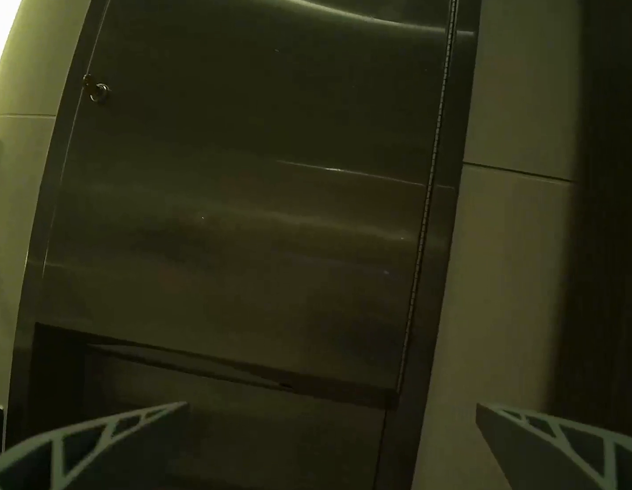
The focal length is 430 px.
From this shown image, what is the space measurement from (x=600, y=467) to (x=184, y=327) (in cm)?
40.0

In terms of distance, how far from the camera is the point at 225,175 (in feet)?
1.427

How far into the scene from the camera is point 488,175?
41.0 cm

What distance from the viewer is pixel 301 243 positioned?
1.369 ft

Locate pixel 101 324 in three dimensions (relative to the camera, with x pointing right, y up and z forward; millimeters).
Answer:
(-222, -79, 433)

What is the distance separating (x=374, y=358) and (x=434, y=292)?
0.084m

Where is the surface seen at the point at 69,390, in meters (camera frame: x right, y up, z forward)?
(-0.265, -0.151, 0.433)

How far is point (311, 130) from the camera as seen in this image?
431 mm

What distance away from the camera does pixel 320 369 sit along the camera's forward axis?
1.317 ft

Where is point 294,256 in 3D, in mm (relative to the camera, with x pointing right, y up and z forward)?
(-21, -9, 417)

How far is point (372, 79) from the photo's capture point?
1.413 feet

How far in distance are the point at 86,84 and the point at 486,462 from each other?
1.878 feet

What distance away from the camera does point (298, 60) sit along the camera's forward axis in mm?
442

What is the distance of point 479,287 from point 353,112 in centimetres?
20.8

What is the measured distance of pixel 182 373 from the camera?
1.380ft

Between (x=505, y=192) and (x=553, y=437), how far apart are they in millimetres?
365

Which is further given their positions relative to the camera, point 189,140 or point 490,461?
point 189,140

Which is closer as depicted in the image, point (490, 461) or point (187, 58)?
point (490, 461)

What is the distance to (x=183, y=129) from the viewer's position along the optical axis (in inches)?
17.58

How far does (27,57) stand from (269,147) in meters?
0.334

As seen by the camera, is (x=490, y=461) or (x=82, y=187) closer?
(x=490, y=461)
